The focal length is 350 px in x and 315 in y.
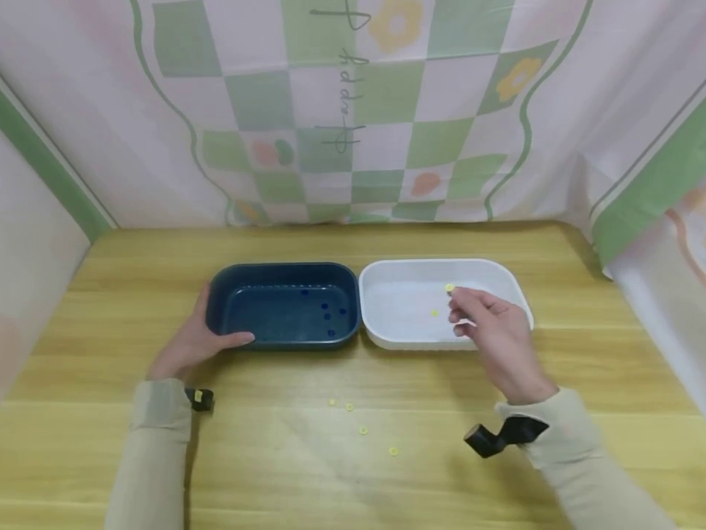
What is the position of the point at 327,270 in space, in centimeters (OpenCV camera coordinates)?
(-4.6, 1.0, 63.5)

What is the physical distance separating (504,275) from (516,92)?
294mm

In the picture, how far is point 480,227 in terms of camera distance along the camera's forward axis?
0.770 meters

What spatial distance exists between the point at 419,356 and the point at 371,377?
89 millimetres

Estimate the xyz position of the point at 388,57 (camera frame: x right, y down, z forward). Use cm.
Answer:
(4.1, -27.6, 42.9)

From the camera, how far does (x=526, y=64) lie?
0.471 meters

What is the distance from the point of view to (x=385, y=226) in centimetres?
77.4

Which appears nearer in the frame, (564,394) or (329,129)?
(564,394)

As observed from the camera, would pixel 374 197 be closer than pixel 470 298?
No

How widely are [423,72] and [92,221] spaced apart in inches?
27.49

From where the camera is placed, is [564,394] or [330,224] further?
[330,224]

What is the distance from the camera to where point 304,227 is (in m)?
0.755

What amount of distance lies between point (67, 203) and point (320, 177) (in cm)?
51.6

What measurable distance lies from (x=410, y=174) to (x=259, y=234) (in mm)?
339

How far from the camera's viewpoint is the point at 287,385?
525 millimetres

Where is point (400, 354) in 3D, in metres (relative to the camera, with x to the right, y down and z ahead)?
(0.073, 0.158, 0.575)

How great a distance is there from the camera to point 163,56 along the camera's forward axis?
408 millimetres

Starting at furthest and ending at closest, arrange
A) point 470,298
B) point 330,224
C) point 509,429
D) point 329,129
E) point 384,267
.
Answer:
point 330,224 → point 384,267 → point 329,129 → point 470,298 → point 509,429

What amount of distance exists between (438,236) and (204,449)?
589mm

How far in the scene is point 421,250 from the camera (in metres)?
0.722

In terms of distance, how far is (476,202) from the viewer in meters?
0.679

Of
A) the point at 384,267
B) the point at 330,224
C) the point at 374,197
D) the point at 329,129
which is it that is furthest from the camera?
the point at 330,224

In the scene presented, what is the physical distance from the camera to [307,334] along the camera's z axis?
1.916ft
